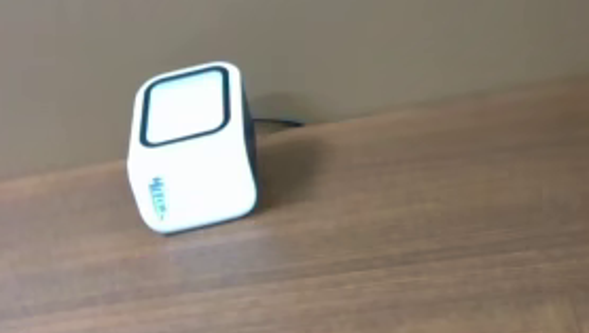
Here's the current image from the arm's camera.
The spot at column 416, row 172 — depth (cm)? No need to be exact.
~52 cm
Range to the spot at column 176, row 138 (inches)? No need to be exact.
~21 in
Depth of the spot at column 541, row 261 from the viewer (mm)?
~391 mm
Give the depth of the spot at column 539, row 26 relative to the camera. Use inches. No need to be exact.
~23 in
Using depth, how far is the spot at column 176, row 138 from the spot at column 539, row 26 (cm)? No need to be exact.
~32 cm
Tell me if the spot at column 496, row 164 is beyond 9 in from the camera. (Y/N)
Y
